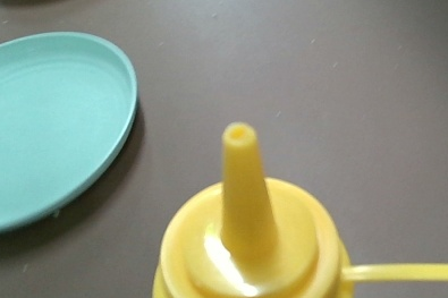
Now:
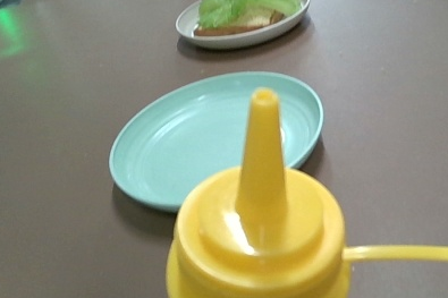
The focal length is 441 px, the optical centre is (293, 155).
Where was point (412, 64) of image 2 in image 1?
[247, 6]
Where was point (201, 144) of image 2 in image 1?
[3, 134]
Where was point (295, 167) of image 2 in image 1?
[106, 166]
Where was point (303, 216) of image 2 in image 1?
moved
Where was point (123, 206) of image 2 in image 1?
out of view
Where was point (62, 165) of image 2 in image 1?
out of view
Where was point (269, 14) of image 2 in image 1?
out of view
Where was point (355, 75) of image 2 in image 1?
[185, 23]
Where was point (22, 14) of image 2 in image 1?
out of view
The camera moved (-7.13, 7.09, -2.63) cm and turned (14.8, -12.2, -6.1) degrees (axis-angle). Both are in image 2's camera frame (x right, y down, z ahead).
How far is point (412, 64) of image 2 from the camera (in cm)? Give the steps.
Same point in image 1: (247, 6)
Lens distortion: small
Corrected for the turn = (247, 6) rotated by (-14.8, 12.2, 6.1) degrees = (351, 126)
Parallax in y = 126 - 64 = 62 px
Pixels from centre = 126 - 155 = -29 px
Depth = (focal length × move down - pixels from centre × move ahead) / parallax = (441 × 7.09 - (-29) × (-2.63)) / 62 = (3126.69 - 76.27) / 62 = 3050.42 / 62 = 49.2 cm
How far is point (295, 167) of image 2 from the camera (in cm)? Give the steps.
Same point in image 1: (106, 166)
Lens distortion: small
Corrected for the turn = (106, 166) rotated by (-14.8, 12.2, 6.1) degrees = (199, 264)
Parallax in y = 264 - 167 = 97 px
Pixels from centre = 264 - 155 = 109 px
Depth = (focal length × move down - pixels from centre × move ahead) / parallax = (441 × 7.09 - 109 × (-2.63)) / 97 = (3126.69 - (-286.67)) / 97 = 3413.36 / 97 = 35.2 cm
